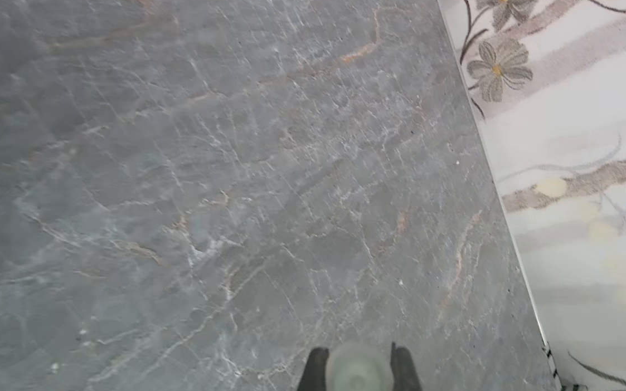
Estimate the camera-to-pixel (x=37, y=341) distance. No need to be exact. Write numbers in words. One hundred ninety-nine millimetres
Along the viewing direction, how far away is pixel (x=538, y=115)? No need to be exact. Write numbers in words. Five hundred fifty-eight millimetres
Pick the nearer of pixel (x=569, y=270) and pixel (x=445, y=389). Pixel (x=445, y=389)
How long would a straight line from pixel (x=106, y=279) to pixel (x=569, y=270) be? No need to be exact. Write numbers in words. Six hundred forty-four millimetres
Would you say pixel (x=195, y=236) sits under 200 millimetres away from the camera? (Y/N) N
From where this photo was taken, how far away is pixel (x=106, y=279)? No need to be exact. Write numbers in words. Two hundred nineteen millimetres
